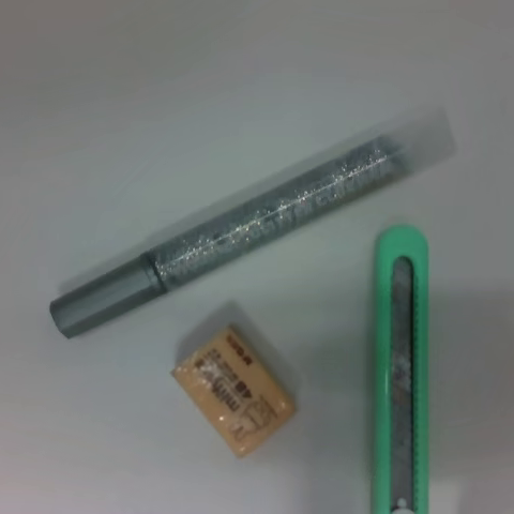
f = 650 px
**Question:** The tan eraser less wide than 0.01m? Yes or no?
**Answer:** No

**Question:** Give me the longest visible dimension of the tan eraser.
**Answer:** 0.03m

**Question:** Give the depth of the silver glue stick relative to the camera.
**Answer:** 0.19m

